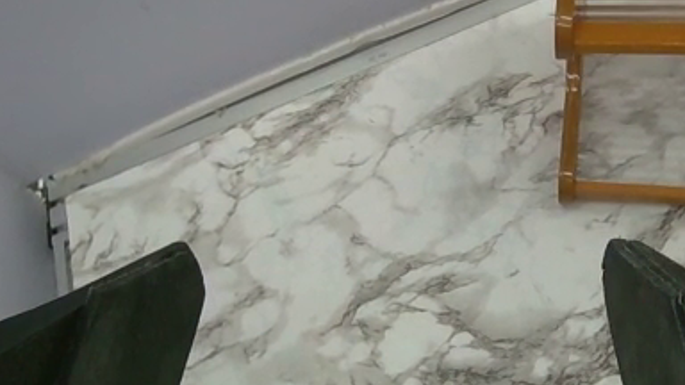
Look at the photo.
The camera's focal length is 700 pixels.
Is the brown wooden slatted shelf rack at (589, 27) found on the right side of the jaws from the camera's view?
yes
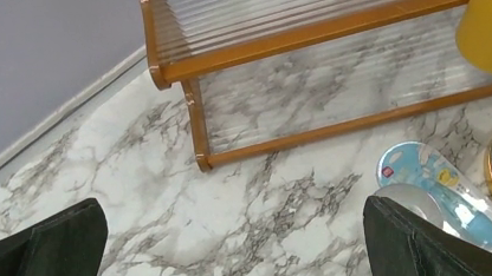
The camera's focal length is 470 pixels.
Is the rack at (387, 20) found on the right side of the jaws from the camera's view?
yes
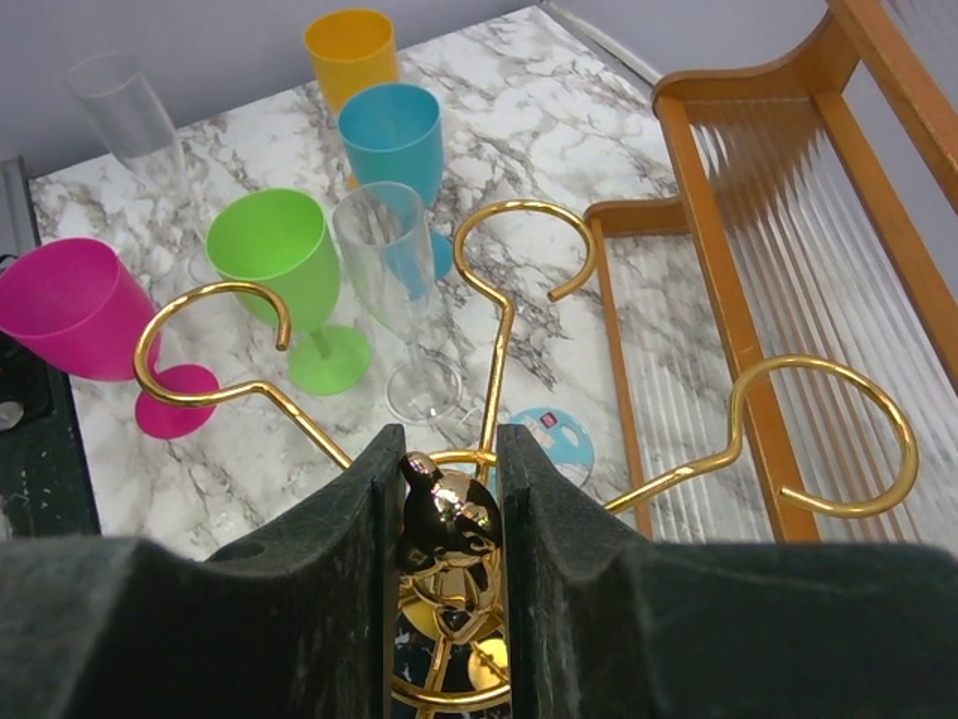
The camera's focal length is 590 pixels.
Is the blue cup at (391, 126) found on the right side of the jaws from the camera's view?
no
